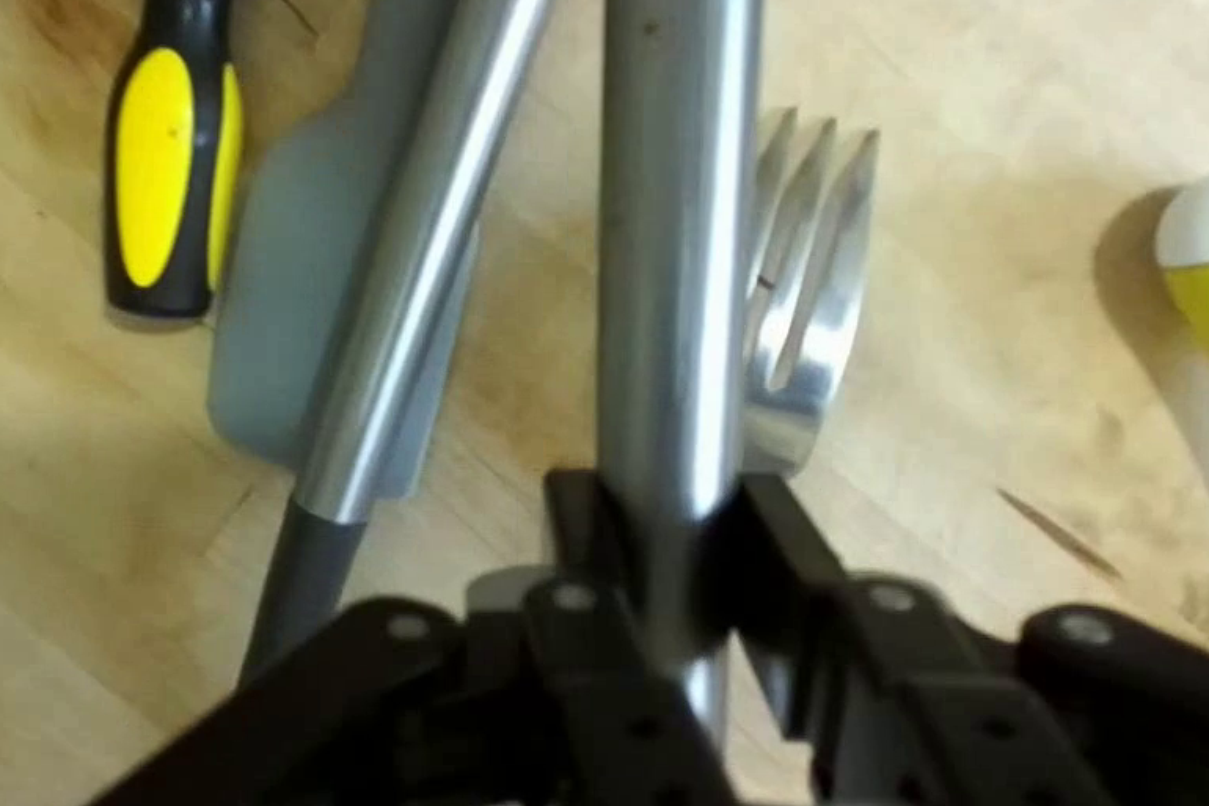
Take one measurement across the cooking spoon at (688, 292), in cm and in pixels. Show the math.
True size ≈ 1.9 cm
Endpoints: (601, 290), (747, 294)
Size in the image = √((747 − 601)² + (294 − 290)²) = 146 px
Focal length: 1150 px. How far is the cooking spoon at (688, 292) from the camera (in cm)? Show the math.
Distance from the camera = focal length × true size ÷ size in the image = 1150 × 1.9 ÷ 146 = 15.0 cm
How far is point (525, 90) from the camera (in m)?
0.252
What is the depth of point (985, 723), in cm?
9.8
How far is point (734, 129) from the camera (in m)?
0.146
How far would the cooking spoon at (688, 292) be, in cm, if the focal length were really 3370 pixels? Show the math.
Distance from the camera = focal length × true size ÷ size in the image = 3370 × 1.9 ÷ 146 = 43.9 cm
